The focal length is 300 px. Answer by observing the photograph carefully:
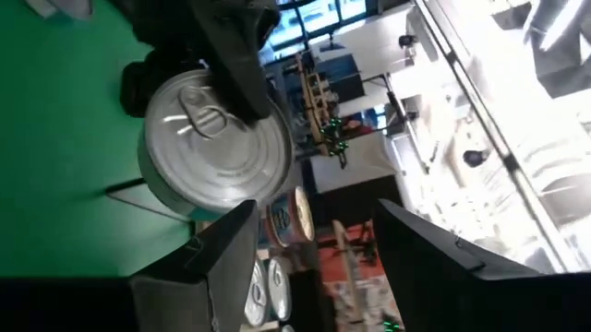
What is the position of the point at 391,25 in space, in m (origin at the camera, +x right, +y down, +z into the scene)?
(1.506, -2.143, 4.635)

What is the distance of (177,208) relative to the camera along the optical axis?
15.5 cm

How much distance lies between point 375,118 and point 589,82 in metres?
2.93

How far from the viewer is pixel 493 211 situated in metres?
3.85

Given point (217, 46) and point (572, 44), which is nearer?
point (217, 46)

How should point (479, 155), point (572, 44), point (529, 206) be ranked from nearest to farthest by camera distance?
point (572, 44) < point (529, 206) < point (479, 155)

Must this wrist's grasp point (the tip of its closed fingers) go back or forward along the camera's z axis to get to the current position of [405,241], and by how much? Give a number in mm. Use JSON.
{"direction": "back", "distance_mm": 27}

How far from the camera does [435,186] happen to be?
4613 millimetres

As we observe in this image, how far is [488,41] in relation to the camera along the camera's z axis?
2801 mm

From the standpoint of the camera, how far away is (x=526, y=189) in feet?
8.78

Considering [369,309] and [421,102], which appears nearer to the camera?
[369,309]

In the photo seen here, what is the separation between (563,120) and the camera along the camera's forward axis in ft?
8.01

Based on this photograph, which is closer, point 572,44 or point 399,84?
point 572,44

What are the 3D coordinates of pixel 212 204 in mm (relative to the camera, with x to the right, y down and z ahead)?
(-41, 21, 153)

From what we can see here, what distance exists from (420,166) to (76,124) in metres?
5.02

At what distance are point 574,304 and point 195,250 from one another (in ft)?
0.22

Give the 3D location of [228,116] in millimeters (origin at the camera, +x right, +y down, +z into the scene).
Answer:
(-38, -27, 173)

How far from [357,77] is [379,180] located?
189.2 centimetres

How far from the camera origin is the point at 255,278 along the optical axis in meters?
0.35

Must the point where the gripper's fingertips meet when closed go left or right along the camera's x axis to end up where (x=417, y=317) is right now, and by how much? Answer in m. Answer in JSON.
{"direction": "right", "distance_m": 0.022}

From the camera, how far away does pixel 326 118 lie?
12.488ft

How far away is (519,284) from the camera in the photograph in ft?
0.16

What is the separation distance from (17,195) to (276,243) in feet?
0.99

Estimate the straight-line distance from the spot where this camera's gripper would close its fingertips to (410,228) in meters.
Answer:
0.04

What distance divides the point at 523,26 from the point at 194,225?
2956 millimetres

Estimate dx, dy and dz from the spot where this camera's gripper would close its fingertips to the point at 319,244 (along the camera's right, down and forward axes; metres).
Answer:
(0.291, 0.925, 3.379)

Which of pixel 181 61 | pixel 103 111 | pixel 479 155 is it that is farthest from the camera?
pixel 479 155
